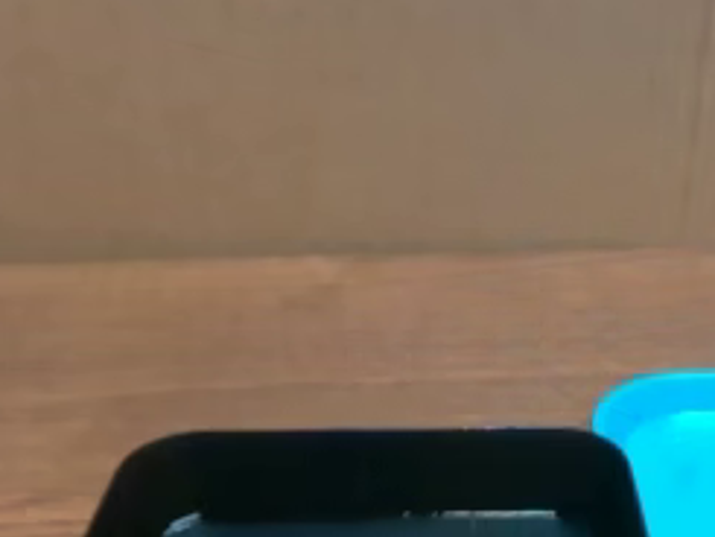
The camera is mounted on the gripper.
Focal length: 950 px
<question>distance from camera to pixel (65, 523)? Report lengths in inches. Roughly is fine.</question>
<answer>Maybe 15 inches.</answer>
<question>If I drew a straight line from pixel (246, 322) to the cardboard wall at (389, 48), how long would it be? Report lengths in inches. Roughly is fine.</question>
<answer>My estimate is 7 inches.</answer>
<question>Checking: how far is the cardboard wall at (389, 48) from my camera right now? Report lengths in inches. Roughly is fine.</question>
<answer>Looks like 22 inches.</answer>
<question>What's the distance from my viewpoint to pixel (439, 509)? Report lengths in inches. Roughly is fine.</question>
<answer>It's roughly 14 inches from the lens.</answer>
